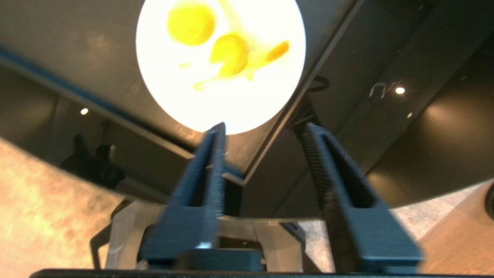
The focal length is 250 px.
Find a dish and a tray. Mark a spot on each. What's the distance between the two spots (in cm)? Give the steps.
Dish: at (220, 100), depth ~ 21.8 cm
Tray: at (77, 50), depth ~ 23.1 cm
Gap in the image plane ~ 14.6 cm
Depth gap = 23.1 - 21.8 = 1.3 cm
Total distance = sqrt(gap in the image plane**2 + depth gap**2) = sqrt(14.6**2 + 1.3**2) = 14.7 cm
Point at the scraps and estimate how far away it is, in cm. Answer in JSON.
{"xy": [227, 50], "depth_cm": 20.8}
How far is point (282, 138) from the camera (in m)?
0.25
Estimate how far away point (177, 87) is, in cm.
21.3
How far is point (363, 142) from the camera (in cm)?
24.2
